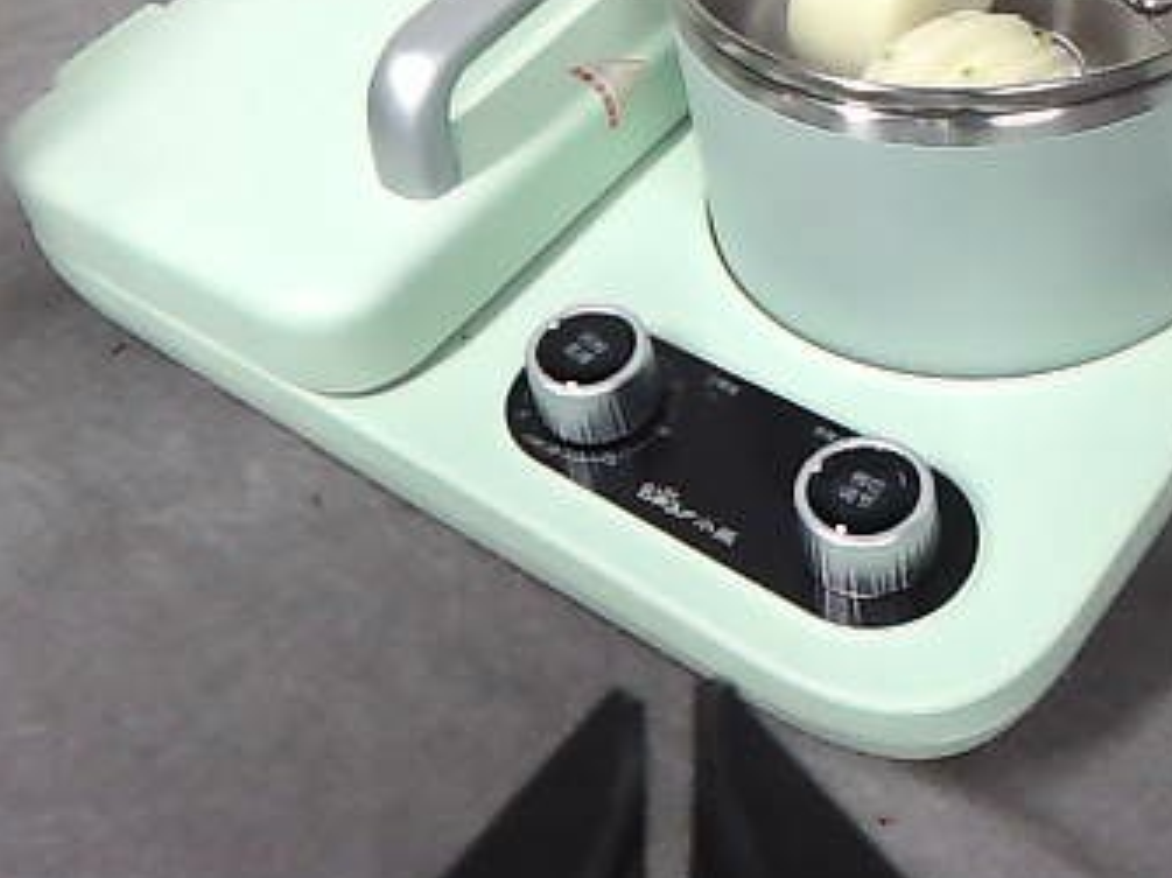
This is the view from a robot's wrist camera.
Q1. If the knob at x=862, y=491 were slid straight up to the top edge of the photo, would it still be in the right half?
A1. yes

Q2. Should the camera pan left to bring the knob to the centre of the shot?
A2. no

